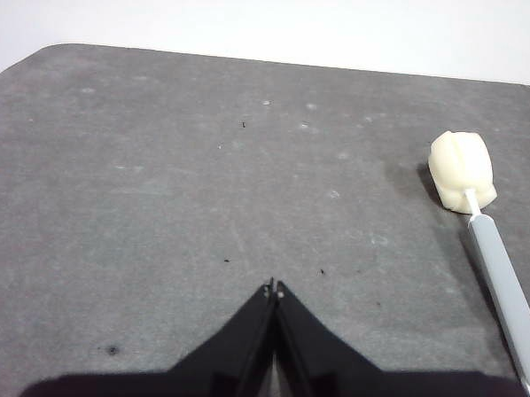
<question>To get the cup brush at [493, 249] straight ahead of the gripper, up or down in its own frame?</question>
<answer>In the tool frame, pointing straight at the cup brush at [493, 249] requires the gripper to move down.</answer>
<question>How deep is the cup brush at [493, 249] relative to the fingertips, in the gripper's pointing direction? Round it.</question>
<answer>Looks like 17 cm.</answer>
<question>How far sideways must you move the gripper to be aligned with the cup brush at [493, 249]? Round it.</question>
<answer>17 cm right to line up with the cup brush at [493, 249].</answer>
